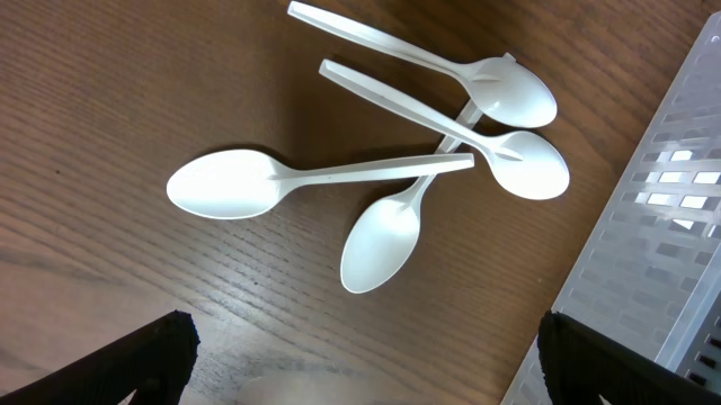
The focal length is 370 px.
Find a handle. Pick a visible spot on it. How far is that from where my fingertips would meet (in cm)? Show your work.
Where the fingertips would meet: at (359, 332), depth ≈ 9.5 cm
Handle: at (411, 167), depth ≈ 20.7 cm
Forward = object depth − fingertip depth = 20.7 − 9.5 = 11.2 cm
Right of the fingertips ≈ 2.8 cm
Down from the fingertips ≈ -5.4 cm
Straight-line distance = √(forward² + right² + down²) = √(11.2² + 2.8² + (-5.4)²) = 12.7 cm
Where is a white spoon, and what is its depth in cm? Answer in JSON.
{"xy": [509, 93], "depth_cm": 21.2}
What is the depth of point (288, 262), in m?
0.22
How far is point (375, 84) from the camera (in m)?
0.20
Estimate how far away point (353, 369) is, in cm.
22.8
